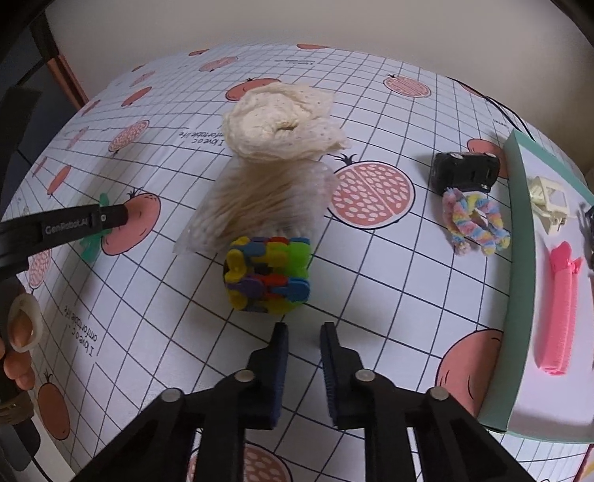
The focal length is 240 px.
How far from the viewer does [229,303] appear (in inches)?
5.39

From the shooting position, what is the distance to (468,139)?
198mm

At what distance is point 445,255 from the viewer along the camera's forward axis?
0.459 feet

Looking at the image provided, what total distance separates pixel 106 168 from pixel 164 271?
20.2 cm

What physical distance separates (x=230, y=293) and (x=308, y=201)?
2.66 inches

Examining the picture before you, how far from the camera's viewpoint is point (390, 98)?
0.765 ft

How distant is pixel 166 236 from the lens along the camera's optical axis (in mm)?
164

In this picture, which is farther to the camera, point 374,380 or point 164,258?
point 164,258

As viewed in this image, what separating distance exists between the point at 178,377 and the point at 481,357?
0.616ft

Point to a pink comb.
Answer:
[558, 308]

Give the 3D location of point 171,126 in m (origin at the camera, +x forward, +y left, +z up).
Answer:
(0.242, 0.150, 0.142)

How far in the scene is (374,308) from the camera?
12.9 centimetres

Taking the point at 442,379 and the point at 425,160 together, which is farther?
the point at 425,160

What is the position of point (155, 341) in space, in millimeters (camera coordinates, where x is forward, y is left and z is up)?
(128, 92, -62)

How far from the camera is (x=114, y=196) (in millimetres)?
197

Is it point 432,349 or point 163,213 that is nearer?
point 432,349

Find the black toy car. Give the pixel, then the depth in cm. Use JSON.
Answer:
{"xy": [465, 171], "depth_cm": 14.3}

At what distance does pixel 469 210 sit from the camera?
0.126 metres

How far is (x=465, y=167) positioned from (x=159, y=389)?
0.842 feet
